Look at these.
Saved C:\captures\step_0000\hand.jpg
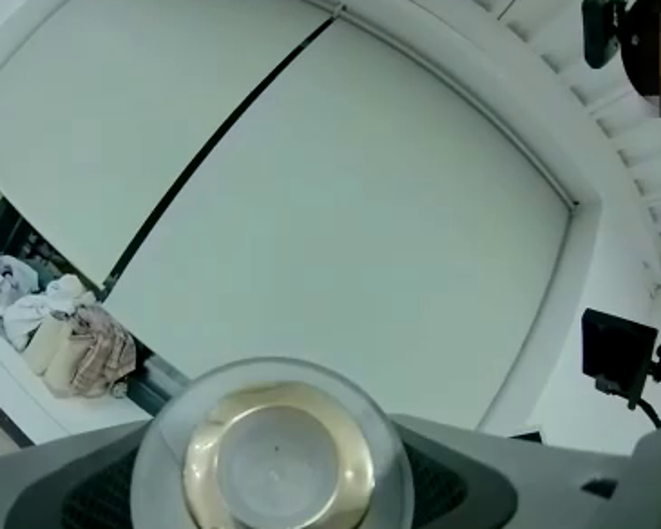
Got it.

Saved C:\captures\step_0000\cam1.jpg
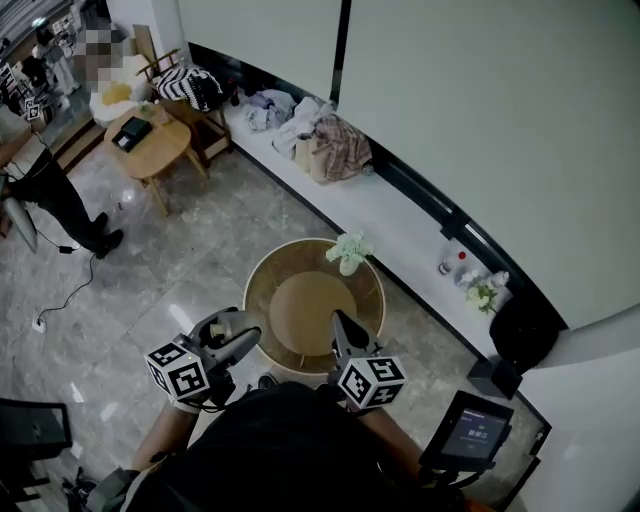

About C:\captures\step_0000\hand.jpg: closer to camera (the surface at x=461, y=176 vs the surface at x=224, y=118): surface at x=224, y=118
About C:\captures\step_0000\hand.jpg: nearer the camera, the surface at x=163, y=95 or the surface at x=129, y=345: surface at x=129, y=345
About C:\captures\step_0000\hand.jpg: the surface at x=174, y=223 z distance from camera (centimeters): 98
